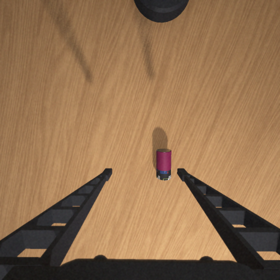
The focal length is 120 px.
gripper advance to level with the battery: 5.1 cm
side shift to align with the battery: right: 3.3 cm
